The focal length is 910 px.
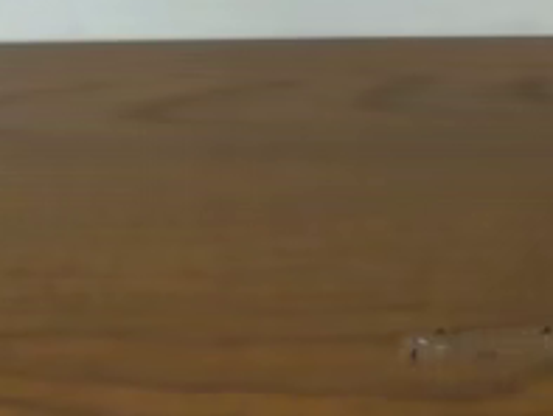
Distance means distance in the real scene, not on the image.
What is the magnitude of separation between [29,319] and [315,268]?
121mm

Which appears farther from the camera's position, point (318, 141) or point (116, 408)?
point (318, 141)

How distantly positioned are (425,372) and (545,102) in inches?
9.48

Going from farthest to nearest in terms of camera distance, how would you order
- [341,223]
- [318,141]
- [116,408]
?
[318,141], [341,223], [116,408]

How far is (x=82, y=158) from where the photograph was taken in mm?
499

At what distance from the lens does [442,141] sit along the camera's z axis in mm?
491

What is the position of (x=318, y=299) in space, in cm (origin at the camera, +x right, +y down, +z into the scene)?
(1.9, 3.8, 38.8)

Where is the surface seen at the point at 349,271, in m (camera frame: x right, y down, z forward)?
(0.033, 0.028, 0.403)

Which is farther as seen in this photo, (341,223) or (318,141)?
(318,141)

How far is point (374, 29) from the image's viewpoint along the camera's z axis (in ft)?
2.012

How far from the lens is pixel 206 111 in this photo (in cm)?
53.9

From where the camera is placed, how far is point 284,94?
1.808 ft

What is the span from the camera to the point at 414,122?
51.1cm

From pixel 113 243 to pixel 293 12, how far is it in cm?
24.7

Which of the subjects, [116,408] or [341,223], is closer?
[116,408]

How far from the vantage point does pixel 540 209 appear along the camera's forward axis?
433mm

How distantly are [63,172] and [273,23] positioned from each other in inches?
7.84

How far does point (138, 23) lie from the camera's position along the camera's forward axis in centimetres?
62.7

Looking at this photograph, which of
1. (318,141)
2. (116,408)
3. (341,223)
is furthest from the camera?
(318,141)

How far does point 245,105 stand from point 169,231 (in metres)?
0.131

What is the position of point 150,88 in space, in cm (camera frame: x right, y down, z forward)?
(-7.5, -7.4, 56.8)

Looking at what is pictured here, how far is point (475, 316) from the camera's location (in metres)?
0.371

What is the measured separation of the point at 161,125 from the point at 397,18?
18.5 cm
